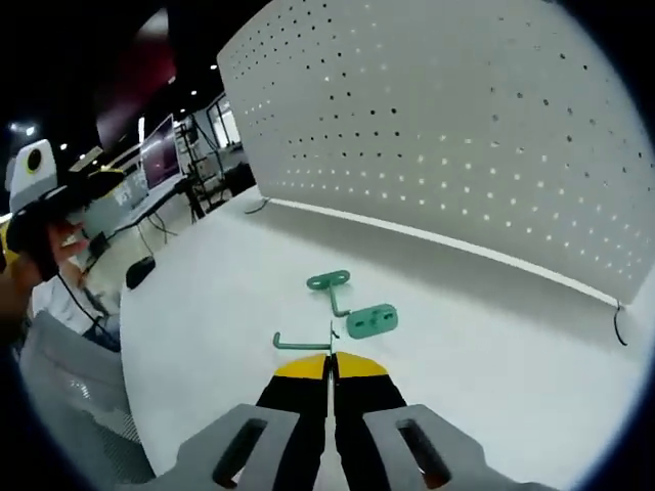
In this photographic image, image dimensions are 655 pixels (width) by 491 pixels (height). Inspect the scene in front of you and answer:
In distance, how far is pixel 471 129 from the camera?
140 millimetres

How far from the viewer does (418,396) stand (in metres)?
0.121

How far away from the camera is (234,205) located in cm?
52.2

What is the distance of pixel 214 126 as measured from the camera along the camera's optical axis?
4.881 meters

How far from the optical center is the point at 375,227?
295 mm

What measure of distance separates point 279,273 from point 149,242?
151.60 inches

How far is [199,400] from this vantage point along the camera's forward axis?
14.1 centimetres

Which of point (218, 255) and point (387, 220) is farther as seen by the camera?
point (218, 255)

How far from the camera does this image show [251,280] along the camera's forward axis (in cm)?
26.5

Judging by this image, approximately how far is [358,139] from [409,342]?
0.222 metres

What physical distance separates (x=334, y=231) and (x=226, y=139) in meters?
6.364

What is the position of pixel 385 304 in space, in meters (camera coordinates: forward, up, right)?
(0.185, -0.045, 0.048)

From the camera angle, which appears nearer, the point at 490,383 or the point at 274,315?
the point at 490,383

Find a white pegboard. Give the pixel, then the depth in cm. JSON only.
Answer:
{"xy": [450, 143], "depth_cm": 16.4}

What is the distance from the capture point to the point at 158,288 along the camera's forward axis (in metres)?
0.304

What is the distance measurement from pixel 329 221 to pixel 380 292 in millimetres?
163

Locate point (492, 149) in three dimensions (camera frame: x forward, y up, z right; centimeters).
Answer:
(13.7, 9.3, 14.5)

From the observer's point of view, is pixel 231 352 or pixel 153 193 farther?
pixel 153 193
